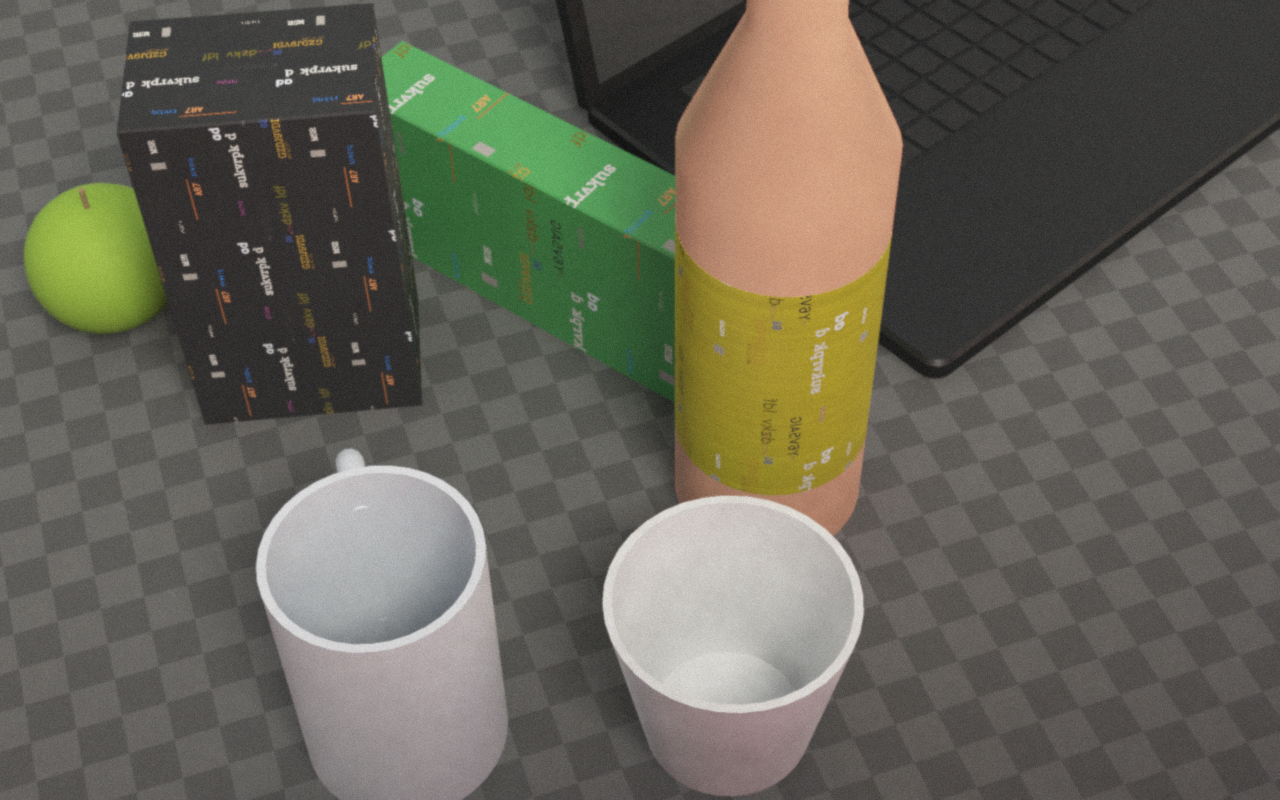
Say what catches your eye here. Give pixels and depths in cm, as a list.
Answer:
- box (537, 215): 76.0 cm
- mug (378, 589): 67.6 cm

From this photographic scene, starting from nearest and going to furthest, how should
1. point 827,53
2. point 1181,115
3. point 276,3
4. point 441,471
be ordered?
1. point 827,53
2. point 441,471
3. point 1181,115
4. point 276,3

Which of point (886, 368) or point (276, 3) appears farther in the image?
point (276, 3)

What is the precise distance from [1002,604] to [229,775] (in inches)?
11.85

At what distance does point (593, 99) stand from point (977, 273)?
20.9cm

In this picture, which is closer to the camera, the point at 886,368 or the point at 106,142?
the point at 886,368

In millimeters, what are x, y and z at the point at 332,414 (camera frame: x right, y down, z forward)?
(-131, 6, 785)

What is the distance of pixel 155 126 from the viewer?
0.658 metres

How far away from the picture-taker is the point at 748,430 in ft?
2.221

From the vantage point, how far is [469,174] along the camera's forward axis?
0.772m

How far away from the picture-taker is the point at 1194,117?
88.3 centimetres

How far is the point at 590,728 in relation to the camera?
26.97 inches

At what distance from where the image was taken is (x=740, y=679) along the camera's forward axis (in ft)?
2.274

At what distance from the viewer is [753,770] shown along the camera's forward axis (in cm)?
64.5

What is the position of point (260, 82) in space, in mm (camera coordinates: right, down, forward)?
(-139, -116, 673)

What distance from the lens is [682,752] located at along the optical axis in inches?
25.18

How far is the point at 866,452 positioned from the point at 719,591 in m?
0.120

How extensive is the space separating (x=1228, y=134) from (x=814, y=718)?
403 millimetres
